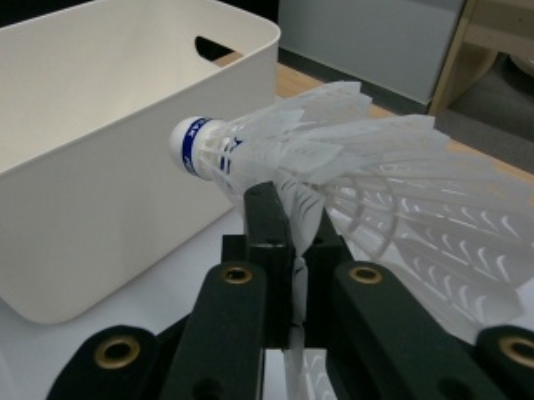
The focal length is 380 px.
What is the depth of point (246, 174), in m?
0.13
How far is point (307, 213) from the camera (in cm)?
9.1
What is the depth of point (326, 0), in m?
1.47
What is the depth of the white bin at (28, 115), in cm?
31.4
